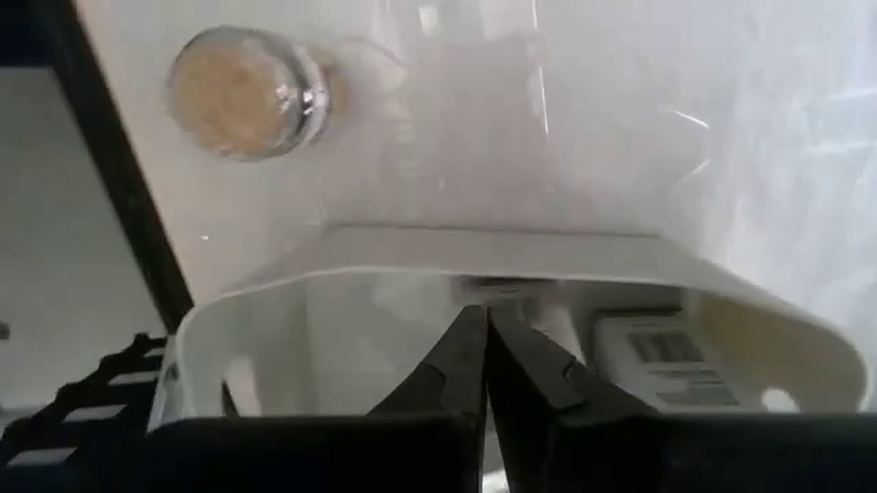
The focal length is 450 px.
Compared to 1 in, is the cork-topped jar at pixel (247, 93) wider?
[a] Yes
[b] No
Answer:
a
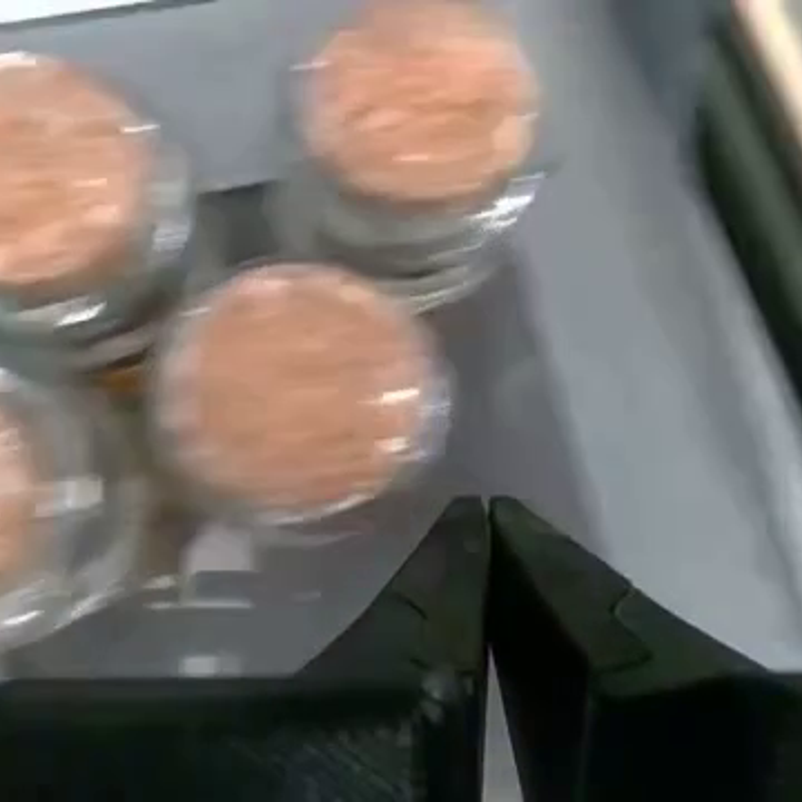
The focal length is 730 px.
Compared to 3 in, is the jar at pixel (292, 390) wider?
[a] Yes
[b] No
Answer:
b
